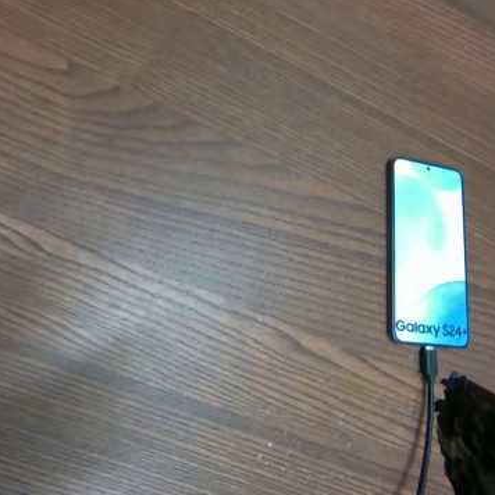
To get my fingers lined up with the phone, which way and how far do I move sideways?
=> Right 19.6 centimeters
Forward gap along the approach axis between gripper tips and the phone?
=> 28.2 centimeters
